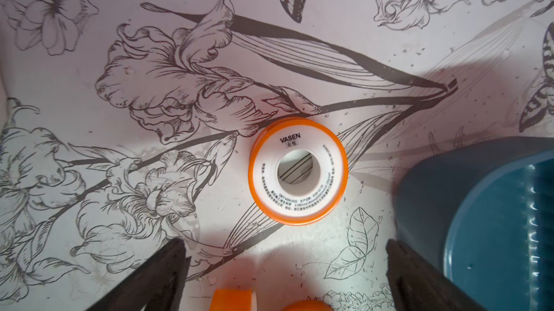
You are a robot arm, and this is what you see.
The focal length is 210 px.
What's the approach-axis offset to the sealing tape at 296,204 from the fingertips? Approx. 4.7 centimetres.
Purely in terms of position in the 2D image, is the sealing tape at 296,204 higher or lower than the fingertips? Higher.
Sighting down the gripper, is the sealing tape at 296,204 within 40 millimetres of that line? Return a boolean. True
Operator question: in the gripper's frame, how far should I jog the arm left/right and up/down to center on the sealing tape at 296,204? 0.6 centimetres to the right; 2.0 centimetres down.
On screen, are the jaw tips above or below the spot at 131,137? Below.
